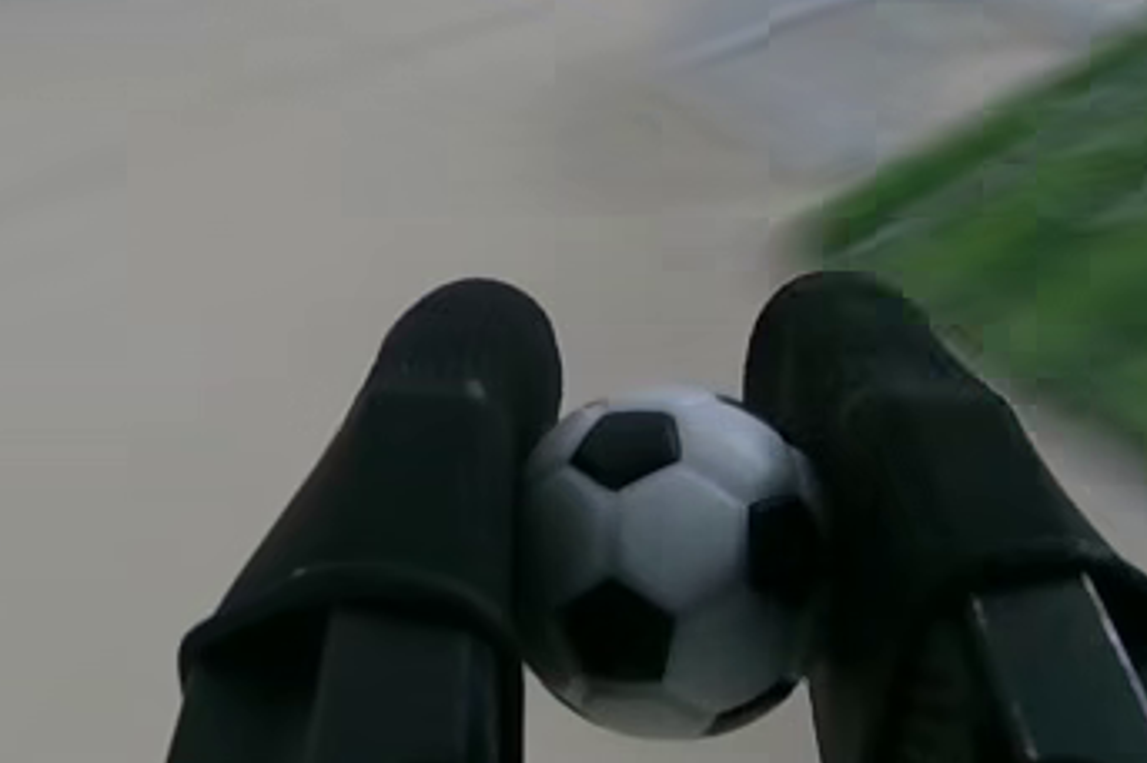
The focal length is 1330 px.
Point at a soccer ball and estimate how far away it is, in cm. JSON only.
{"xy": [657, 560], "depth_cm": 7.5}
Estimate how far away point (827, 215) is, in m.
0.28
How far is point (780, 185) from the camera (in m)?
0.29
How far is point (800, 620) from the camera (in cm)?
7.6
